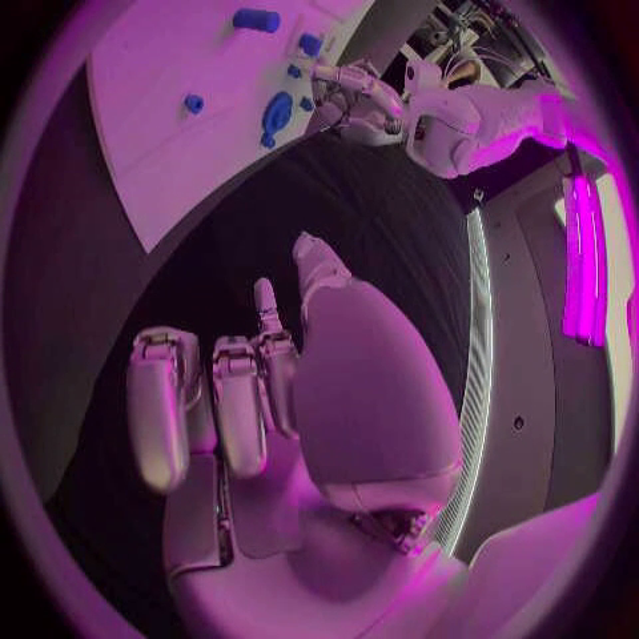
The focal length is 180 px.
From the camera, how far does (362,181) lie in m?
0.897

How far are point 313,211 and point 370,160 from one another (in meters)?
0.699

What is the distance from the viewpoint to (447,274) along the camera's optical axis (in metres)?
1.243

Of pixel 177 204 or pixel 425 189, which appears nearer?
pixel 177 204

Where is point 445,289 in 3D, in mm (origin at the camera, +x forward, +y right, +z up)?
(1169, 1014, 181)

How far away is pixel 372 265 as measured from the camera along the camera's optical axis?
81.3cm

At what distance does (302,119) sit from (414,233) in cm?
106.5

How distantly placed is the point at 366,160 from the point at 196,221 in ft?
3.718

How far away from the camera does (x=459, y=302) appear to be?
129.8 cm

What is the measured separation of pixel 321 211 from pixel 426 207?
1.193m

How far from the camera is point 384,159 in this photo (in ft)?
3.598

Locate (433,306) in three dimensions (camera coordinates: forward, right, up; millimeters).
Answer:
(1040, 790, 63)

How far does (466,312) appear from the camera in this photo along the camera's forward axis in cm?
136.1

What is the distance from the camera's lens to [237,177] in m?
0.270

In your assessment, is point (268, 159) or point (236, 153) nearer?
point (236, 153)

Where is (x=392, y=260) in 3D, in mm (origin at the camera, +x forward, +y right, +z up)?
(895, 419, 252)

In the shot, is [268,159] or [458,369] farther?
[458,369]

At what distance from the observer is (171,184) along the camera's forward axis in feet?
0.481

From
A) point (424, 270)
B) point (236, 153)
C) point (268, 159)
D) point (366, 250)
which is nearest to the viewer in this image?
point (236, 153)

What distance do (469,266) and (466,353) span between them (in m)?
0.979

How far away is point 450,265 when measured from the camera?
1.310 m

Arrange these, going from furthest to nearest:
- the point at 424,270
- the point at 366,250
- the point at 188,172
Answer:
the point at 424,270 → the point at 366,250 → the point at 188,172

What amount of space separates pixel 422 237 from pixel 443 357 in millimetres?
700
